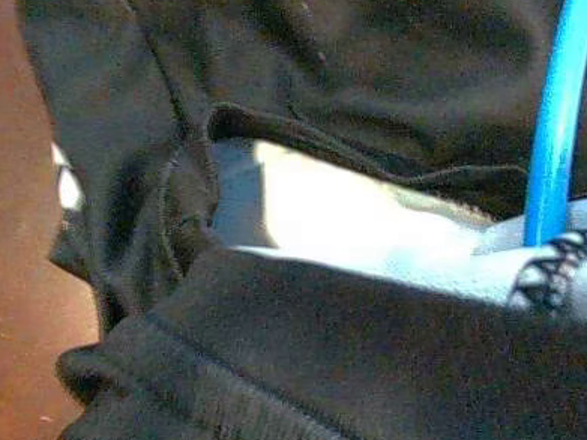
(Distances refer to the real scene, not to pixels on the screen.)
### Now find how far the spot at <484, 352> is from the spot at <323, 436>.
Roughly 0.019m in a straight line.

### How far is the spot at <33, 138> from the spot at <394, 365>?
Somewhere around 0.230m.

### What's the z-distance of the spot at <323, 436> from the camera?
The camera is 0.064m from the spot at <323, 436>.

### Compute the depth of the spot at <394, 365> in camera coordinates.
0.066m, roughly.

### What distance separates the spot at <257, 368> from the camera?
I'd say 0.071m.

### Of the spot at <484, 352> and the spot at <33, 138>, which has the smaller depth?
The spot at <484, 352> is closer to the camera.

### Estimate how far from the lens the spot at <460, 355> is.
Depth: 0.064m.

